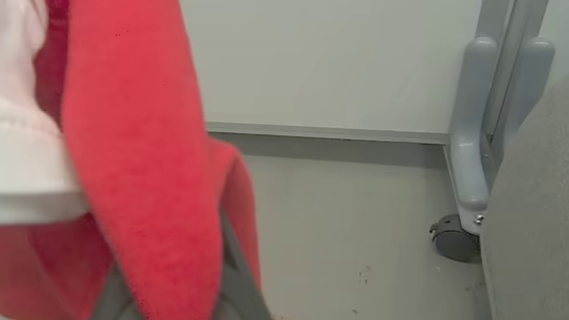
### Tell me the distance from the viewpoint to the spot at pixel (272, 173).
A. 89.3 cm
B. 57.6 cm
A.

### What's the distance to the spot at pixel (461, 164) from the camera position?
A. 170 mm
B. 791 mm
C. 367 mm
B.

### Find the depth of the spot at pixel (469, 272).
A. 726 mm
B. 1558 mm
A.

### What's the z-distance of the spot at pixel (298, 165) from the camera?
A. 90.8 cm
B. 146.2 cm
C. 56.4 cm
A.

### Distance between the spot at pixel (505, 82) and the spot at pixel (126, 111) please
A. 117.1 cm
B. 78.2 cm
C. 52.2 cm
B.

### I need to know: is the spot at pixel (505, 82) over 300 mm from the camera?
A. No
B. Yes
B.

